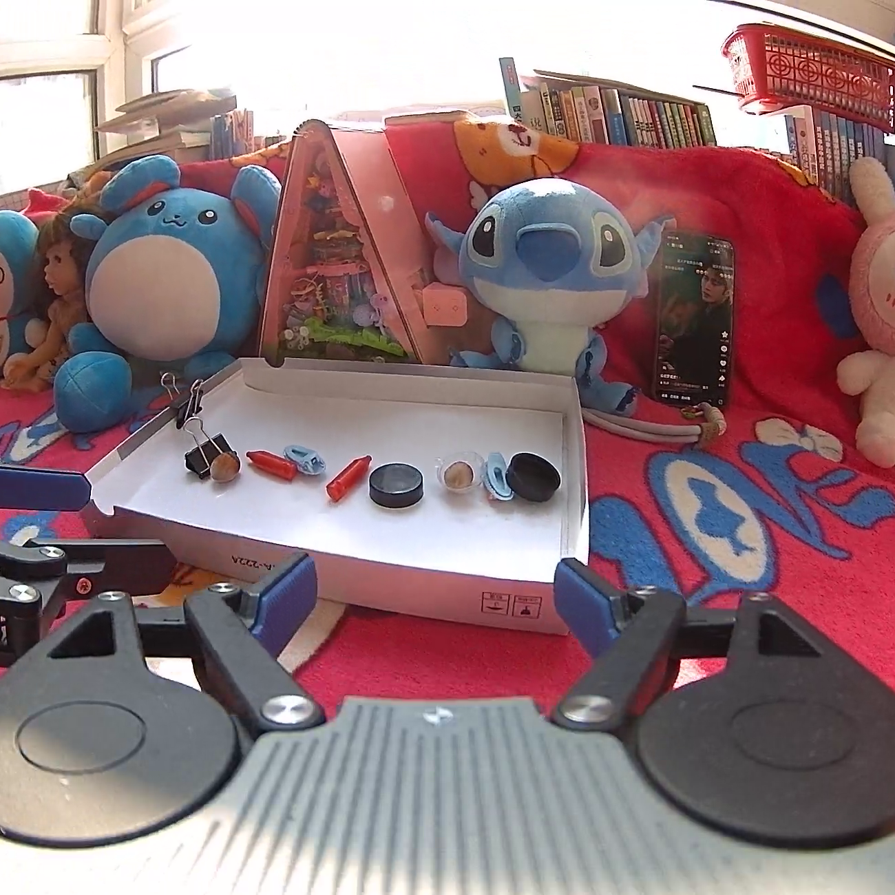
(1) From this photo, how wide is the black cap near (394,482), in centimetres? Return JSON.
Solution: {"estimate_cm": 3.3}
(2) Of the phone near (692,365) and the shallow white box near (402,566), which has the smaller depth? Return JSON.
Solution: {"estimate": "shallow white box"}
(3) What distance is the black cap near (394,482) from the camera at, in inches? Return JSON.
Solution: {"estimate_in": 12.3}
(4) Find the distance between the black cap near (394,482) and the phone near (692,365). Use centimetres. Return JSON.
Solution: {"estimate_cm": 29.8}
